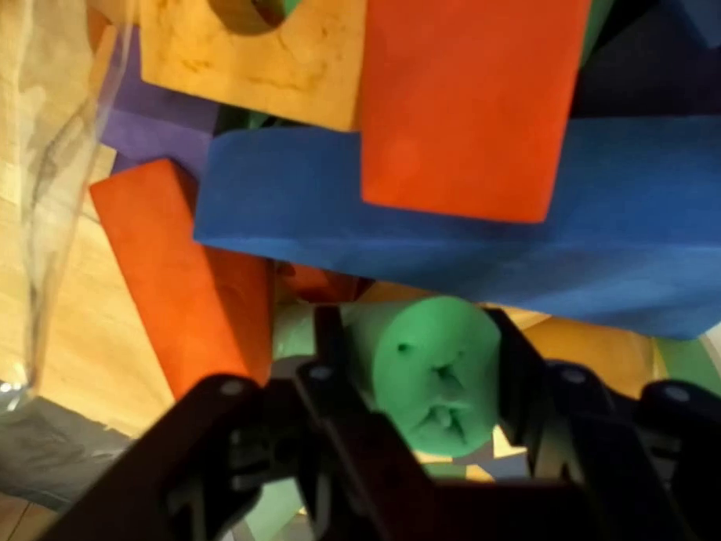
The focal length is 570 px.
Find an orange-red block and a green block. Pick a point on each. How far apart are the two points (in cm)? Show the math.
Orange-red block: at (469, 110), depth ~ 10.0 cm
Green block: at (438, 368), depth ~ 14.3 cm
Difference in the image plane ~ 5.1 cm
Depth difference = 14.3 - 10.0 = 4.3 cm
Straight-line distance = sqrt(difference in the image plane**2 + depth difference**2) = sqrt(5.1**2 + 4.3**2) = 6.7 cm
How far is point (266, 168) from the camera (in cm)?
15.7
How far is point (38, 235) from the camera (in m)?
0.365
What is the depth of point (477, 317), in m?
0.145
